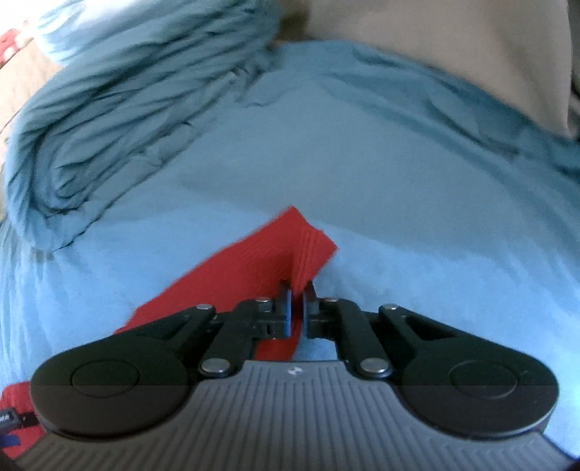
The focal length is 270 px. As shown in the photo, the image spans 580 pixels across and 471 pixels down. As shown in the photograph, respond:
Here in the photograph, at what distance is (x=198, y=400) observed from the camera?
0.04 m

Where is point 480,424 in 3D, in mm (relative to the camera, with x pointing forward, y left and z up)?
(32, -36, -38)

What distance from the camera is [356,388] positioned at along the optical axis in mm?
49

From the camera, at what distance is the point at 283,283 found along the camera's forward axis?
0.12 m

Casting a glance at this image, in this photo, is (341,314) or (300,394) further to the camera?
(341,314)

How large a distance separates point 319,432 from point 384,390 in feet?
0.06

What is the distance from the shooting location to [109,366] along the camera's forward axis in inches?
1.90

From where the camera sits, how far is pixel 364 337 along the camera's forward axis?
6.9cm

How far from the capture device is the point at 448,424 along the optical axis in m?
0.03

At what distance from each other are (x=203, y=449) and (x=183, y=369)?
2.4 cm

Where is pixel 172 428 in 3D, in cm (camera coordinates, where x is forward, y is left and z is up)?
(3.6, 2.3, -3.7)

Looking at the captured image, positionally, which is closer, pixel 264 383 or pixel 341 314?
pixel 264 383

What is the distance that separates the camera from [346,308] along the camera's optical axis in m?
0.09

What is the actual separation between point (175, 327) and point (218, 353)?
21mm

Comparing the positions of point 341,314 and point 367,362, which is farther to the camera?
point 341,314

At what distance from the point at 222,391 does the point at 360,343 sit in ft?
0.12

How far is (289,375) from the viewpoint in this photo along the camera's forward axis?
54 mm

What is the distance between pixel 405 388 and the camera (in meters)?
0.05

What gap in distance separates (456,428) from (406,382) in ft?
0.06

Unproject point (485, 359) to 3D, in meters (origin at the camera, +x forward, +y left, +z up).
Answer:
(0.050, -0.049, -0.034)

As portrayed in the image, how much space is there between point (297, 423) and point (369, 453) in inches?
0.58
